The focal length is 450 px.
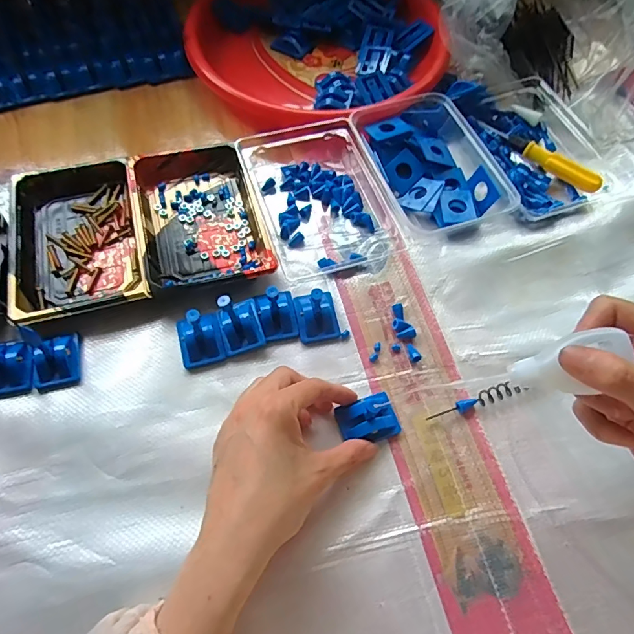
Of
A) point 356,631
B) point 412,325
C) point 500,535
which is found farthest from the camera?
point 412,325

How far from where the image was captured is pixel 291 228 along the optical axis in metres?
0.437

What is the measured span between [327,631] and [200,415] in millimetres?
169

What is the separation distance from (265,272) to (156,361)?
0.117m

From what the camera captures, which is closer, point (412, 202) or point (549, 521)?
point (549, 521)

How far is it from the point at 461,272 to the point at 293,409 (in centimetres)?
22.0

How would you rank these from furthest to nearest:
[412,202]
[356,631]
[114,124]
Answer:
1. [114,124]
2. [412,202]
3. [356,631]

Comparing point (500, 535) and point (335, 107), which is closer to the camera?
point (500, 535)

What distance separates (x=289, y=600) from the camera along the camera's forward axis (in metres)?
0.294

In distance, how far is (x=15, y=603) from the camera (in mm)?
289

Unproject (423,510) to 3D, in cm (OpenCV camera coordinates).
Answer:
(7.6, 13.8, 32.4)

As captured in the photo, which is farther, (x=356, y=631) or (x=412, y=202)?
(x=412, y=202)

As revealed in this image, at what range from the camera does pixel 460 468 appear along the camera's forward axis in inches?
13.35

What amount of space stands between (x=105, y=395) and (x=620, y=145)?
1.930 ft

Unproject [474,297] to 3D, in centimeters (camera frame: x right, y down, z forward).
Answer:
(14.2, -1.7, 40.9)

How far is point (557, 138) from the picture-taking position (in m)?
0.497

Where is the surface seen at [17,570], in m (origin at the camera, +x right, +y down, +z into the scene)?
(-0.196, 0.166, 0.297)

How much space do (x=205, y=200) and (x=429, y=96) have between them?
0.856 ft

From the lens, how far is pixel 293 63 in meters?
0.552

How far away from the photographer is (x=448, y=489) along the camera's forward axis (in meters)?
0.330

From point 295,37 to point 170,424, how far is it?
487mm

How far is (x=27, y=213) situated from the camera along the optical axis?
42.7 cm

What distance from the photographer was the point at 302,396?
307mm
